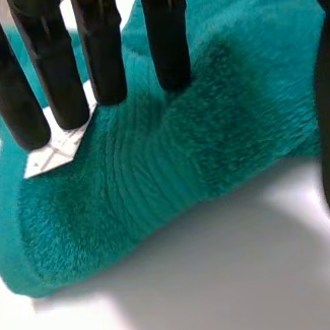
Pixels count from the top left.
sensor-to-pixel (308, 244) distance ... 0.153 meters.
camera-to-pixel (215, 264) distance ... 0.165 meters.
pixel (103, 316) distance to camera ... 0.175 meters.
estimated depth of pixel (97, 317) ... 0.177 meters.
pixel (216, 213) to pixel (103, 316) straight line ... 0.069 meters.
